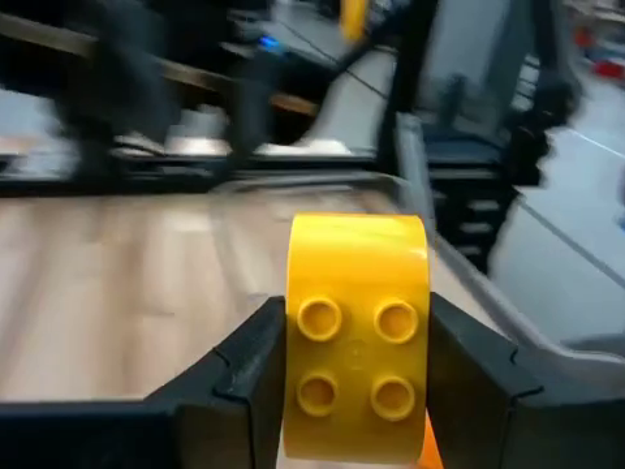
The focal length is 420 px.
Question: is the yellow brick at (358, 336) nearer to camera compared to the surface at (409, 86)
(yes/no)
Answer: yes

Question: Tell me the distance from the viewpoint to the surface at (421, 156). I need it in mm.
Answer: 522

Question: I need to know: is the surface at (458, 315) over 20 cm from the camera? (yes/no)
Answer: no

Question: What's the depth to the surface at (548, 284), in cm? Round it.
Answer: 182

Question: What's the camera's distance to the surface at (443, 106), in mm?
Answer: 1808

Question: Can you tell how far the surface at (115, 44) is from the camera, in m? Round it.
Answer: 0.19

